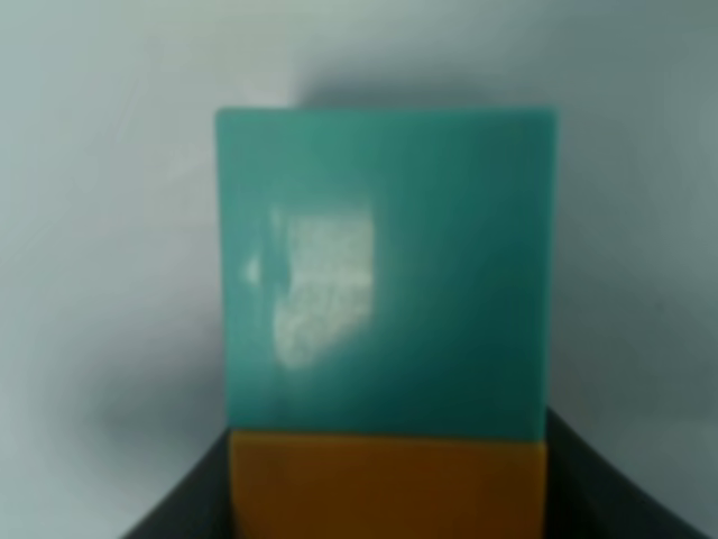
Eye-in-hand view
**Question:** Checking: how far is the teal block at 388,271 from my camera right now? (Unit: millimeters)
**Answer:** About 90 millimeters.

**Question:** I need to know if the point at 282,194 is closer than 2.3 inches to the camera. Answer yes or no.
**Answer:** no

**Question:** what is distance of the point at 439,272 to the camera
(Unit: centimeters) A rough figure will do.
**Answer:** 9 centimeters from the camera.

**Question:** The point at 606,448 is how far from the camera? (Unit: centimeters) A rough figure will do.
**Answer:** It's roughly 12 centimeters from the lens.

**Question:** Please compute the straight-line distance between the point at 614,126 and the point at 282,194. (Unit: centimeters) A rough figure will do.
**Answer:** Best guess: 6 centimeters.

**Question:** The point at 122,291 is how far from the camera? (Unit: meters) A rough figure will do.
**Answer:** Approximately 0.13 meters.

